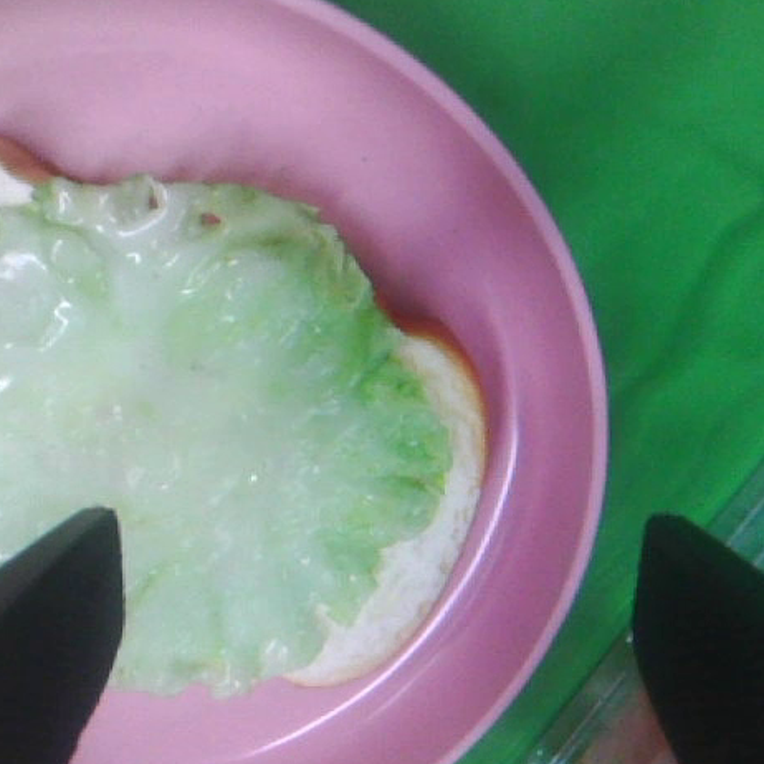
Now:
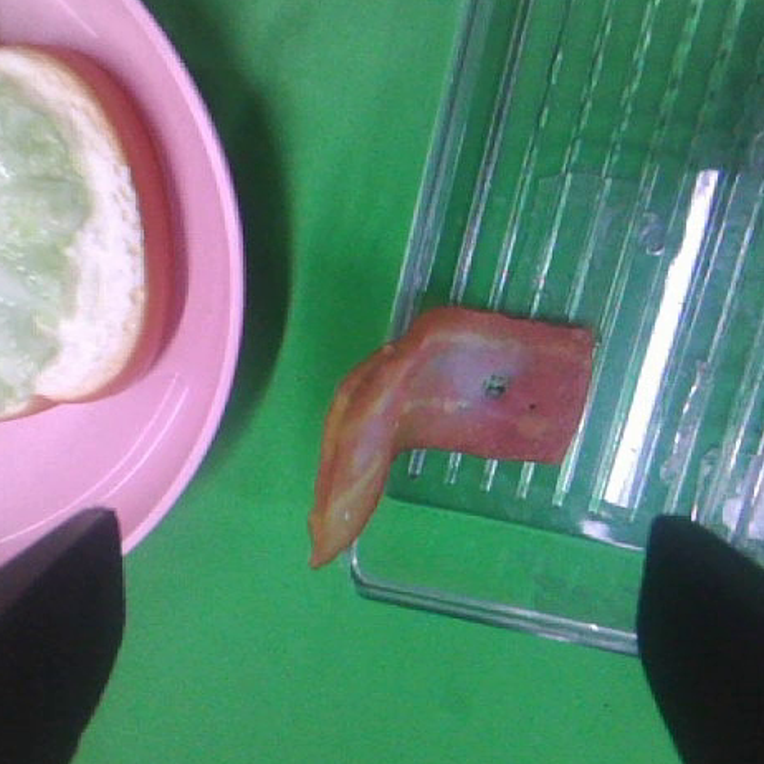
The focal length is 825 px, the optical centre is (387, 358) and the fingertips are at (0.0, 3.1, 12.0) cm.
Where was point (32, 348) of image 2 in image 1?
[310, 640]
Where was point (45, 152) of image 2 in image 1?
[426, 464]
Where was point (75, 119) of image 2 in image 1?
[459, 432]
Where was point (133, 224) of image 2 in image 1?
[458, 543]
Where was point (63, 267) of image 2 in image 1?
[374, 566]
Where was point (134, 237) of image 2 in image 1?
[453, 555]
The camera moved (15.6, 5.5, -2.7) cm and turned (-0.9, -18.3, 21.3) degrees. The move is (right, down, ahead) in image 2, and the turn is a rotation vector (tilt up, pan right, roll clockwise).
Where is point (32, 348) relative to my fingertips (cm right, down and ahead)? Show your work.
Match in image 1: (310, 640)
Lens distortion: small
Without the rotation = (310, 640) rotated by (0.9, 18.3, -21.3) degrees = (682, 596)
Shift in x = 682 − 32 = 650 px
Pixels from centre = 682 − 387 = 295 px
Depth = (focal length × move right − pixels from centre × move ahead) ÷ shift = (825 × 15.6 − 295 × (-2.7)) ÷ 650 = (12870 − (-796.5)) ÷ 650 = 13666.5 ÷ 650 = 21.0 cm
Right of the camera = (x − centre x) × depth ÷ focal length = (32 − 387) × 21.0 ÷ 825 = -9.0 cm
Down from the camera = (y − centre y) × depth ÷ focal length = (348 − 358) × 21.0 ÷ 825 = -0.3 cm
Offset = (right, down, depth) − fingertips = (-9.0, -0.3, 21.0) − (0.0, 3.1, 12.0) = (-9.0, -3.4, 9.0) cm
Between the fingers? no
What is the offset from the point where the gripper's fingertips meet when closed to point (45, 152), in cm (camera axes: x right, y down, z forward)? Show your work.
Match in image 1: (426, 464)
Lens distortion: small
Without the rotation = (426, 464) rotated by (0.9, 18.3, -21.3) degrees = (735, 384)
Shift in x = 735 − 45 = 690 px
Pixels from centre = 735 − 387 = 348 px
Depth = (focal length × move right − pixels from centre × move ahead) ÷ shift = (825 × 15.6 − 348 × (-2.7)) ÷ 690 = (12870 − (-939.6)) ÷ 690 = 13809.6 ÷ 690 = 20.0 cm
Right of the camera = (x − centre x) × depth ÷ focal length = (45 − 387) × 20.0 ÷ 825 = -8.3 cm
Down from the camera = (y − centre y) × depth ÷ focal length = (152 − 358) × 20.0 ÷ 825 = -5.0 cm
Offset = (right, down, depth) − fingertips = (-8.3, -5.0, 20.0) − (0.0, 3.1, 12.0) = (-8.3, -8.1, 8.0) cm
Between the fingers? no
